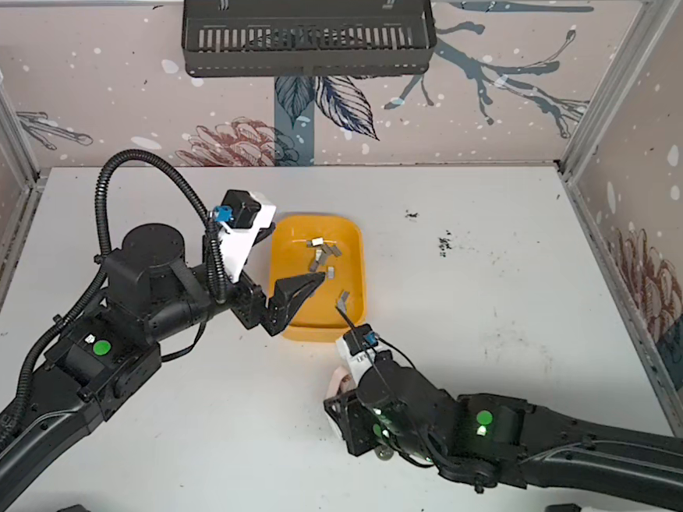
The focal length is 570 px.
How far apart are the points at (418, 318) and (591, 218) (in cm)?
49.2
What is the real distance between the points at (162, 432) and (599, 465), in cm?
60.3
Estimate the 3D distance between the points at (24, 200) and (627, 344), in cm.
122.2
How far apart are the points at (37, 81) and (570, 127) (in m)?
1.099
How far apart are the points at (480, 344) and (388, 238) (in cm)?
25.9
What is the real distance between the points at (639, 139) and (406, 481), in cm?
75.7
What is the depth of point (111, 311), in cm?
54.3
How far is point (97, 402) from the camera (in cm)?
49.3
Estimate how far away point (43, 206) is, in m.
1.188
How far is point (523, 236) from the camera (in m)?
1.113
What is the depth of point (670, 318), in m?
0.962
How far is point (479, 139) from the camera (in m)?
1.231
